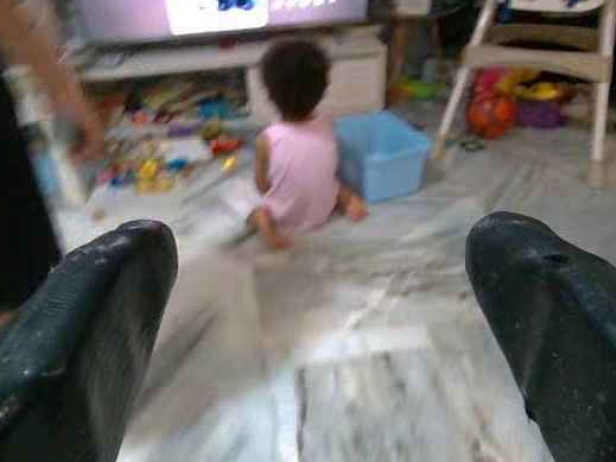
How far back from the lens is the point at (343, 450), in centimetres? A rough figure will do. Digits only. 90
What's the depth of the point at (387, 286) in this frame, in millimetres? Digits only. 1231
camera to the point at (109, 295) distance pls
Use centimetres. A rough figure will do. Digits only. 7
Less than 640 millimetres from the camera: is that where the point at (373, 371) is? no
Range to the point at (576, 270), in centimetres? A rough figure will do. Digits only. 7
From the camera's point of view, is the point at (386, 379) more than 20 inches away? yes
